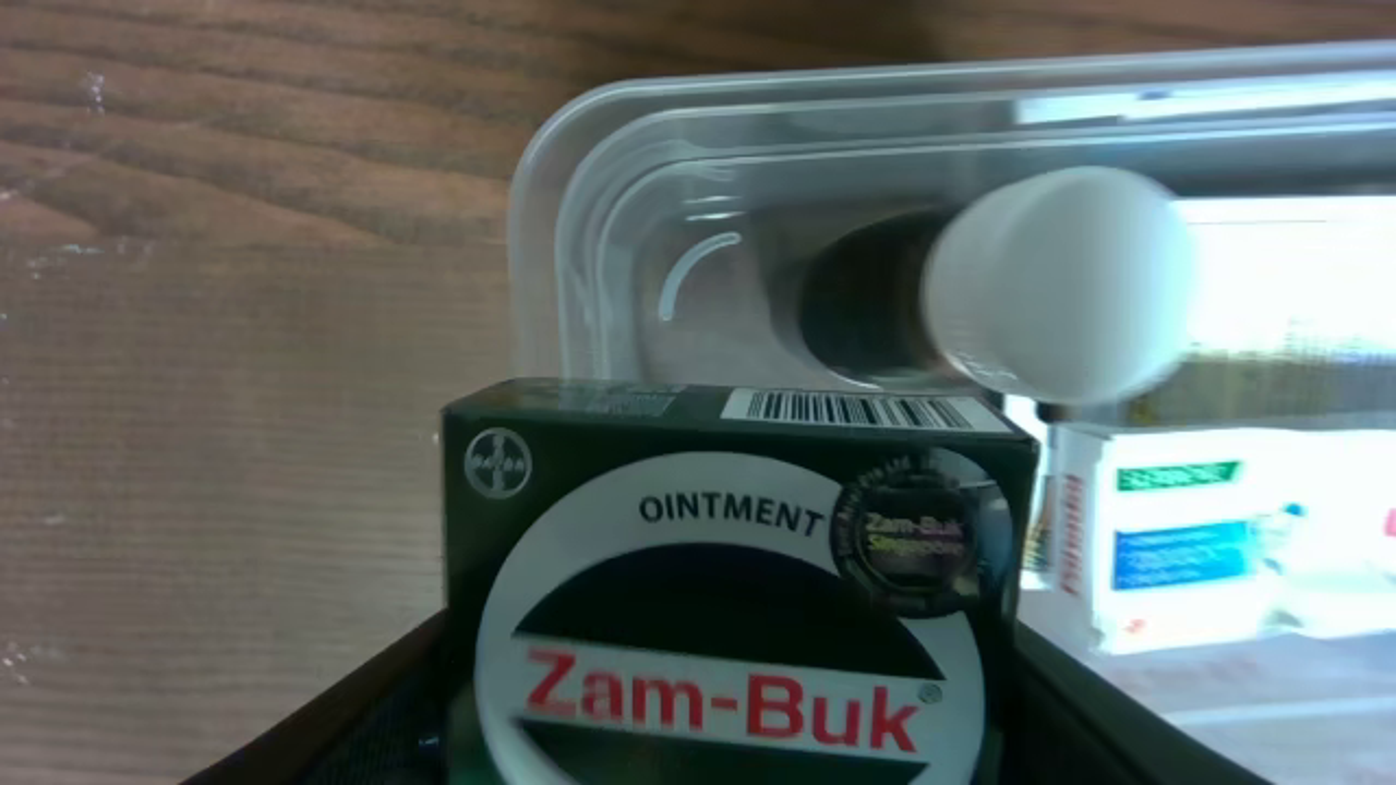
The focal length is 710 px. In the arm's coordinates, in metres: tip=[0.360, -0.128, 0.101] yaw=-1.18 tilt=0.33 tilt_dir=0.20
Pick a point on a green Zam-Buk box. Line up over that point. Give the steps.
Green Zam-Buk box: at (733, 552)
Spot straight below the gripper: (695, 643)
Error right in the picture ~ 0.002 m
Error up in the picture ~ 0.021 m
Picture right, in the arm's axes = (cos(yaw), sin(yaw)) = (cos(-1.18), sin(-1.18)) = (0.381, -0.925)
Picture up, in the arm's axes = (-sin(yaw), cos(yaw)) = (0.925, 0.381)
Move = error right * picture right + error up * picture up = 0.002 * (0.381, -0.925) + 0.021 * (0.925, 0.381) = (0.020, 0.006) m
New position = tip + move = (0.360, -0.128) + (0.020, 0.006) = (0.380, -0.122) m
Distance to move = sqrt(0.020**2 + 0.006**2) = 0.021 m
Lined up to begin with (within 0.02 m)? 0.021 >= 0.02, so no
